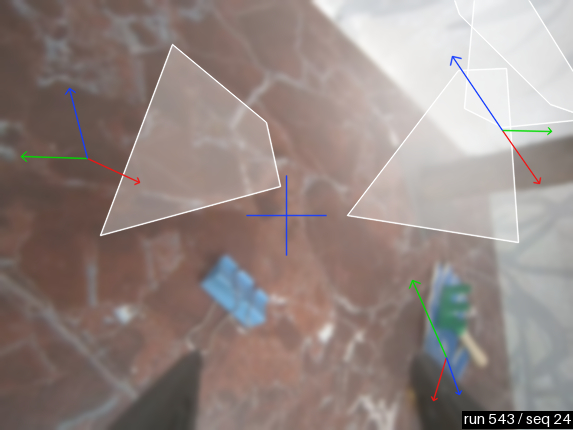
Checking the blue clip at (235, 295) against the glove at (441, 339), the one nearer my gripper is the blue clip.
